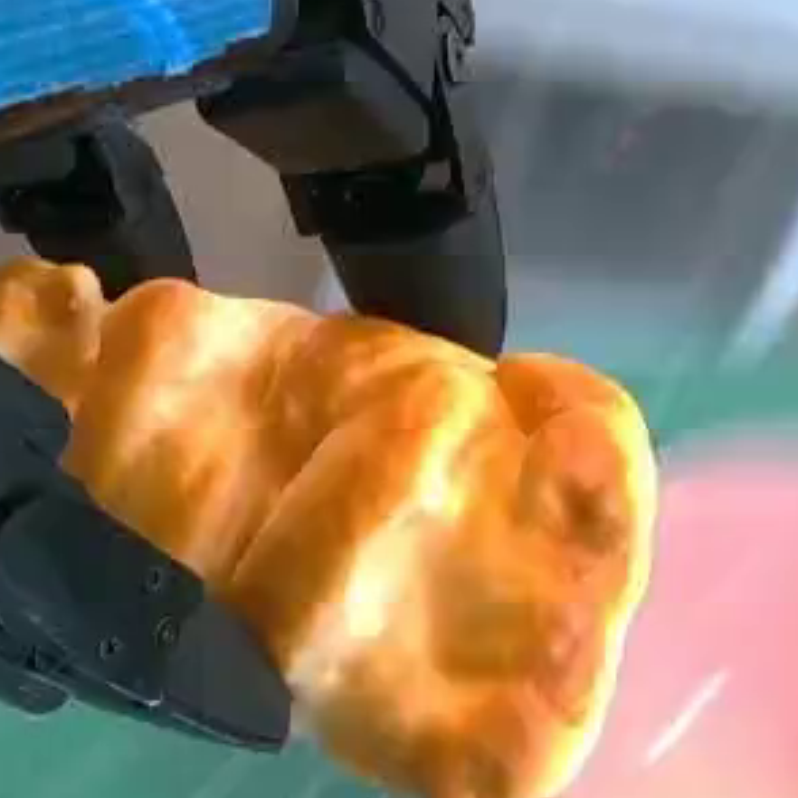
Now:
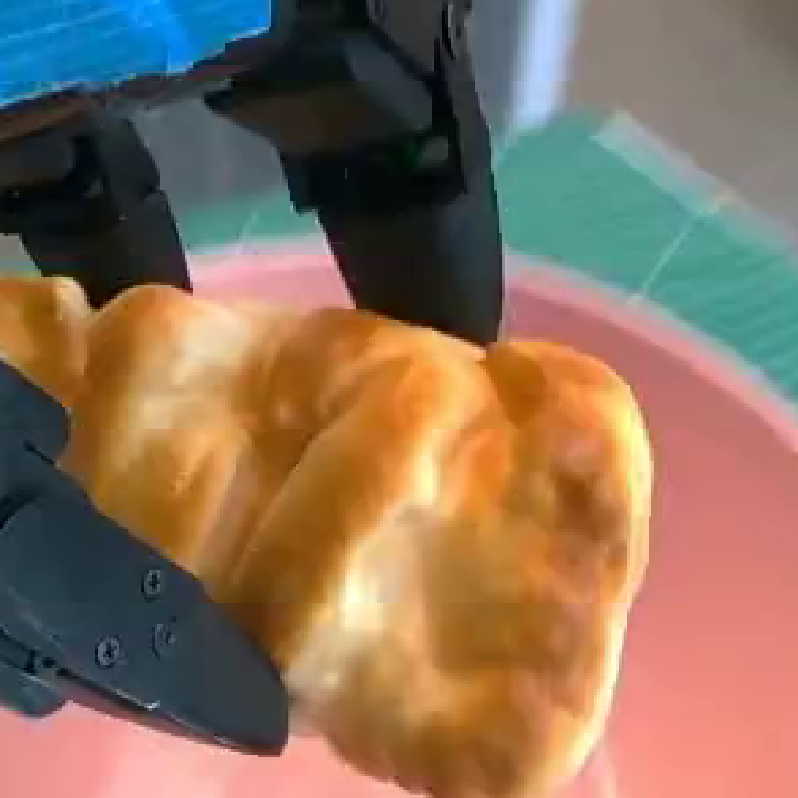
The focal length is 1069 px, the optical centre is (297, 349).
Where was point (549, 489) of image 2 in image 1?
moved
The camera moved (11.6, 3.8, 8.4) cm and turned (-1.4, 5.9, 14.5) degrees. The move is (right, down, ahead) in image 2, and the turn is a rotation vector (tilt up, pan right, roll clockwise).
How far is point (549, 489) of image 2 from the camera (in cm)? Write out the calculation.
Same point in image 1: it moved, so can't triangulate
Depth ≈ 12.7 cm
